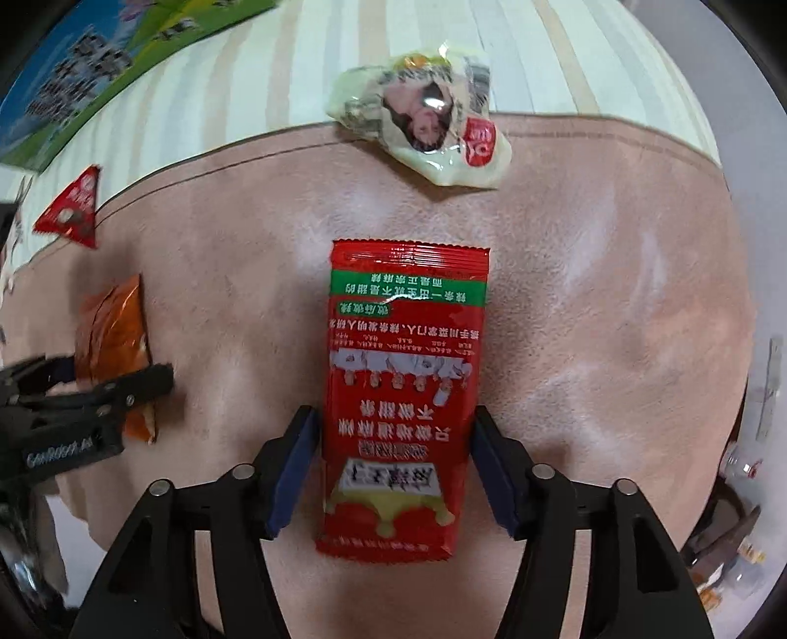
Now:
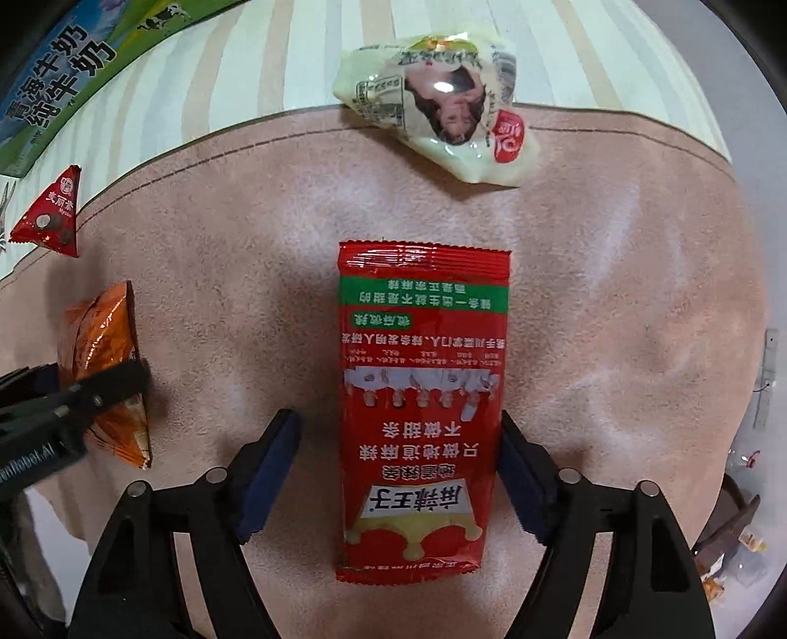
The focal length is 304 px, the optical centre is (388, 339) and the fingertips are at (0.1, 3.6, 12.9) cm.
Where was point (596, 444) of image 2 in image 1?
[576, 439]
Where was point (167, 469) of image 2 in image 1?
[173, 444]
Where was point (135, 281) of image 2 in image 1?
[148, 273]
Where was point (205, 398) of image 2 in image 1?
[209, 379]
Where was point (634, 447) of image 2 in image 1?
[615, 444]
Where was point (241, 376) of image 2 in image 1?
[240, 358]
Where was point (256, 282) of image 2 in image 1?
[259, 274]
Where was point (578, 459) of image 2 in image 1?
[559, 455]
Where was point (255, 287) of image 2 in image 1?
[257, 279]
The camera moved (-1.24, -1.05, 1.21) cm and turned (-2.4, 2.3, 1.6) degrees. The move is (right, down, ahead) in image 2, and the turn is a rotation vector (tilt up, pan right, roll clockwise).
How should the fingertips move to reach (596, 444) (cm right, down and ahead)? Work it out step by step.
Match in image 1: (576, 439)
Lens distortion: too large to triangulate
Depth ≈ 11.3 cm
Right of the camera ≈ 9.9 cm
Down from the camera ≈ 5.0 cm
Offset = (right, down, depth) - fingertips = (9.9, 5.0, 11.3) - (0.1, 3.6, 12.9) = (9.8, 1.4, -1.6) cm
If I closed now, would that point be between the fingertips? no
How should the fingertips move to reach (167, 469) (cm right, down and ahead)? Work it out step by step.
Match in image 1: (173, 444)
Lens distortion: too large to triangulate
Depth ≈ 12.8 cm
Right of the camera ≈ -12.6 cm
Down from the camera ≈ 7.5 cm
Offset = (right, down, depth) - fingertips = (-12.6, 7.5, 12.8) - (0.1, 3.6, 12.9) = (-12.7, 3.9, -0.1) cm
If I closed now, would that point be between the fingertips? no
